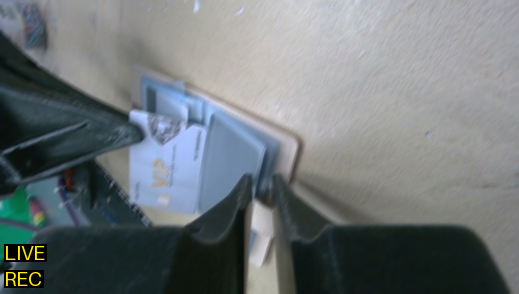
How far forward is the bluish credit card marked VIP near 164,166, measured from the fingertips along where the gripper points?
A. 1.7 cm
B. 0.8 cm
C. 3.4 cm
C.

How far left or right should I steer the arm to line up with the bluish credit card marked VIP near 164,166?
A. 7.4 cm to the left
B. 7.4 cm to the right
A.

